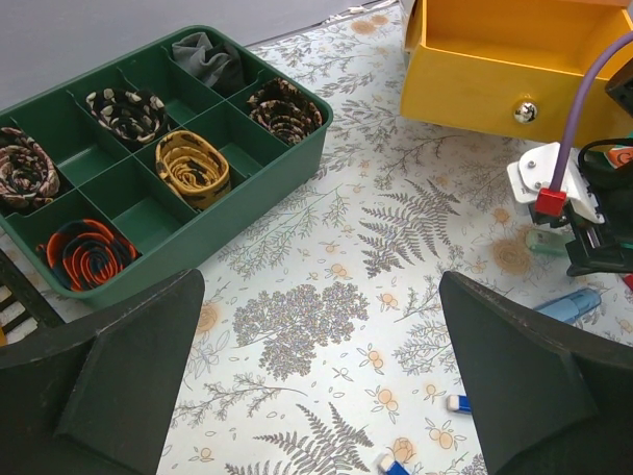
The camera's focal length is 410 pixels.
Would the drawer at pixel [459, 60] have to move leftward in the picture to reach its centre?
yes
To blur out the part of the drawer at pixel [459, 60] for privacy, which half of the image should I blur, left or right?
right
